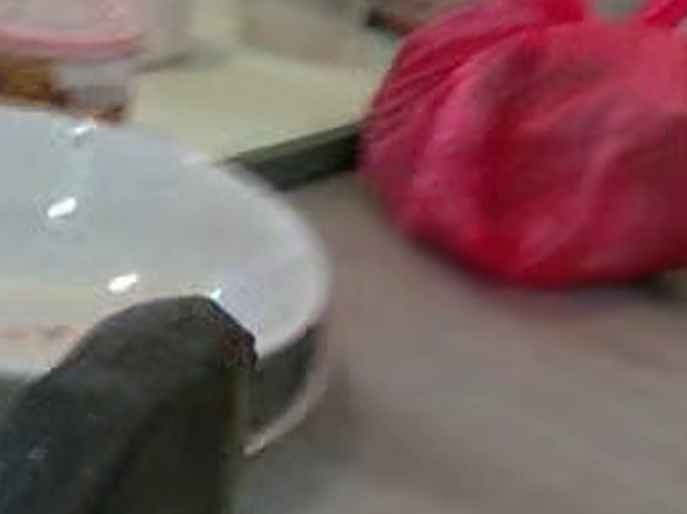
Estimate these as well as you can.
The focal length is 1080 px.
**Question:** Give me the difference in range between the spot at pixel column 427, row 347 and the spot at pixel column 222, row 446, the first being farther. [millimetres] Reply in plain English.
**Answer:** Relative to the camera, the spot at pixel column 427, row 347 is deeper than the spot at pixel column 222, row 446 by 316 millimeters.

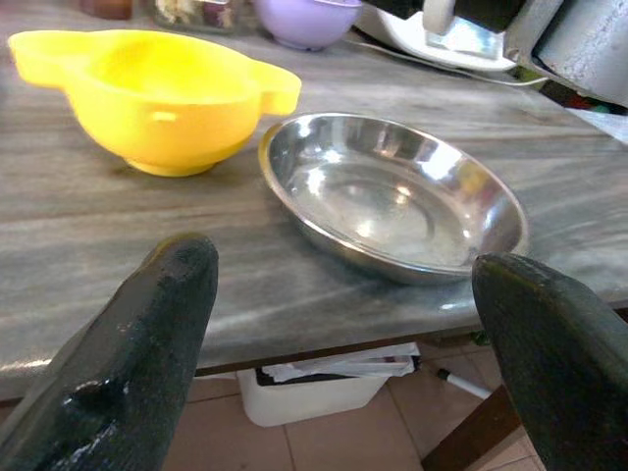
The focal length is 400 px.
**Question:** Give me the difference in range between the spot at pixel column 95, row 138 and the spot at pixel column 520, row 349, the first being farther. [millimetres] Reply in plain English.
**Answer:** Relative to the camera, the spot at pixel column 95, row 138 is deeper than the spot at pixel column 520, row 349 by 131 millimeters.

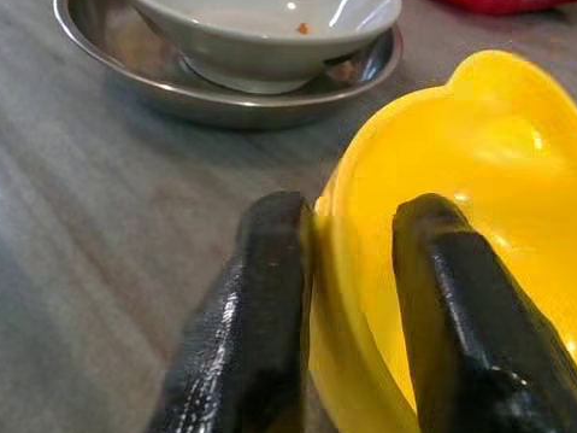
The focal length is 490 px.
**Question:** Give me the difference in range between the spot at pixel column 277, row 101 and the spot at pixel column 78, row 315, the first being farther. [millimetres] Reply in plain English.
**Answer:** Relative to the camera, the spot at pixel column 277, row 101 is deeper than the spot at pixel column 78, row 315 by 38 millimeters.

